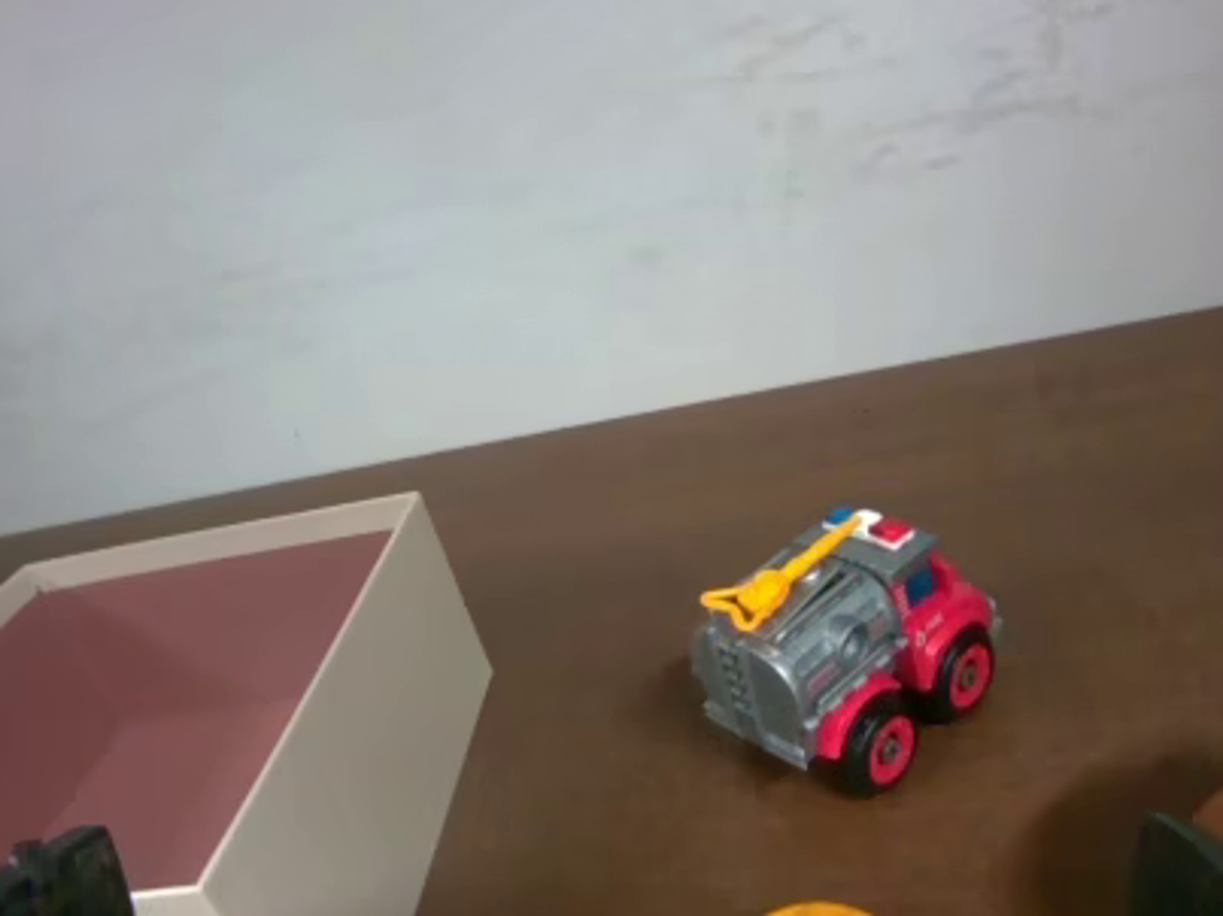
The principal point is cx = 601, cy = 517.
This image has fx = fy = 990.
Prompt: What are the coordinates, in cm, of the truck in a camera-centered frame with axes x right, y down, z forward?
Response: [7.2, 3.9, 29.6]

